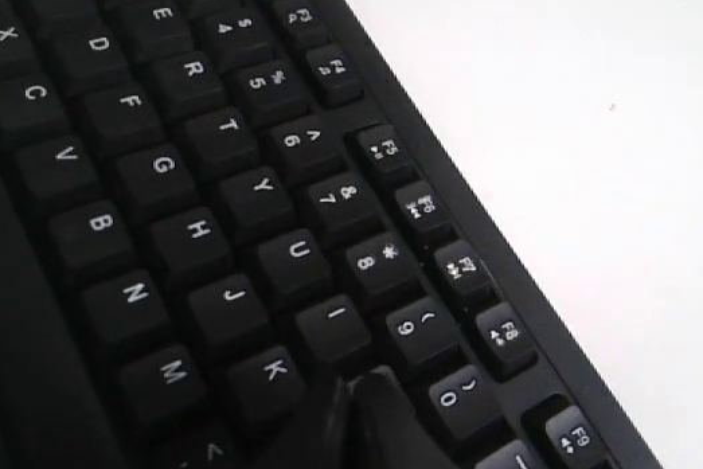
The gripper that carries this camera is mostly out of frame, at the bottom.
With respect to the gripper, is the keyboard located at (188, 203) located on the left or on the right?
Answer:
Looks like left.
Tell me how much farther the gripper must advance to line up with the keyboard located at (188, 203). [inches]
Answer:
2.1 in along the approach axis.
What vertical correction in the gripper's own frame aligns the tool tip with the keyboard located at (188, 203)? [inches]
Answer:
The gripper should go 1.3 in up.
